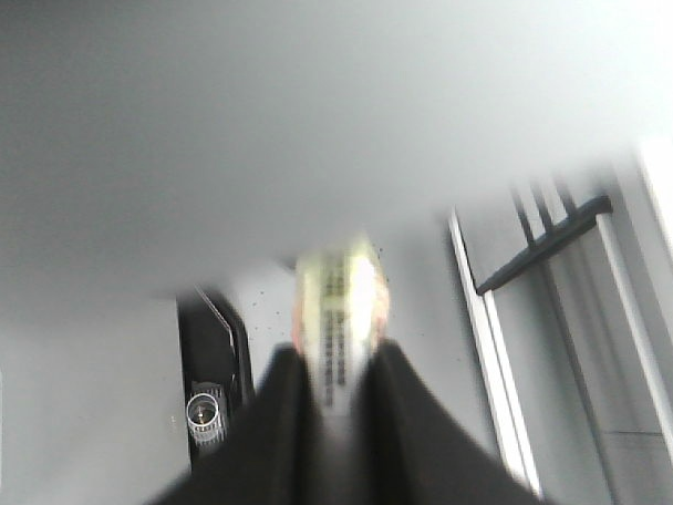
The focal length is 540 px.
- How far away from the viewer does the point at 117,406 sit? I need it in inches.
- 27.2 inches
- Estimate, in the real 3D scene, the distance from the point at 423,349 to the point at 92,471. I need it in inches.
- 24.2 inches
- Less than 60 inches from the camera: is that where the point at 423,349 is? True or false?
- true
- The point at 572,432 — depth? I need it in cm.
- 100.1 centimeters
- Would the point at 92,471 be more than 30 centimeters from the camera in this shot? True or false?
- true
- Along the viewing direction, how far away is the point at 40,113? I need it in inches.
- 3.5 inches
